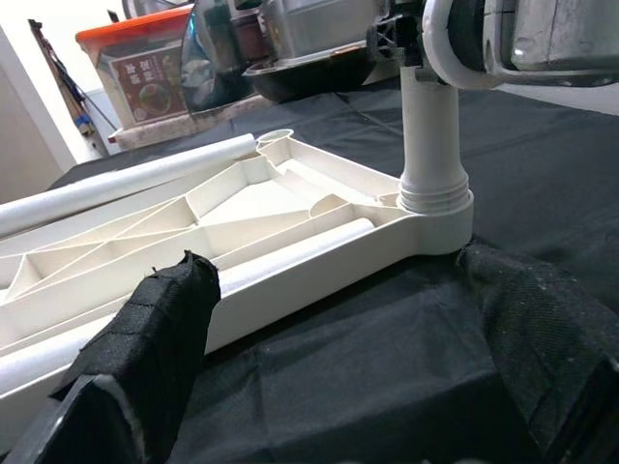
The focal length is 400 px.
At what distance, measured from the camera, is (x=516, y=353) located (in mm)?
79

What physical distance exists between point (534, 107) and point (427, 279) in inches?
15.27

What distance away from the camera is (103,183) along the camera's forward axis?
0.437m

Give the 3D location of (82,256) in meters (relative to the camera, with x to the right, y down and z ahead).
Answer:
(-0.177, 0.019, 0.299)

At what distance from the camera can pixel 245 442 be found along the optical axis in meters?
0.184

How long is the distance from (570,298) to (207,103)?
1.182 m

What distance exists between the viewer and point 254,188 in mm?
447

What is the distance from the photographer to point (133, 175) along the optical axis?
1.441 feet

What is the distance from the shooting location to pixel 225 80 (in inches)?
44.76

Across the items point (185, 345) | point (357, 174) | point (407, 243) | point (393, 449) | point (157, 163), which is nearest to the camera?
point (185, 345)

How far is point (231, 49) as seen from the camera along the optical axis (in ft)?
3.721

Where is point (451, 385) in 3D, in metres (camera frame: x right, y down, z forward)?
(0.066, 0.073, 0.186)

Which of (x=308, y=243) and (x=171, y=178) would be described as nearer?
(x=308, y=243)

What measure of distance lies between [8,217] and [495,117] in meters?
0.592

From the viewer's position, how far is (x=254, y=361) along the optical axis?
0.226 meters

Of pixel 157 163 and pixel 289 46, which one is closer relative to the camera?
pixel 157 163

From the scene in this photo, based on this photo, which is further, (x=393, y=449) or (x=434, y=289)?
(x=434, y=289)

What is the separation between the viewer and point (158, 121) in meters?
1.150

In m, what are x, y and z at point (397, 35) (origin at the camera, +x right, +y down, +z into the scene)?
(0.042, -0.098, 0.192)

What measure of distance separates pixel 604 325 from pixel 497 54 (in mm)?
122

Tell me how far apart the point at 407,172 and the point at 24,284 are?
11.44 inches

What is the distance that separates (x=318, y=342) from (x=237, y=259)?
6.9cm

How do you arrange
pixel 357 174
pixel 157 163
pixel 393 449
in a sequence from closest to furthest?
pixel 393 449
pixel 357 174
pixel 157 163
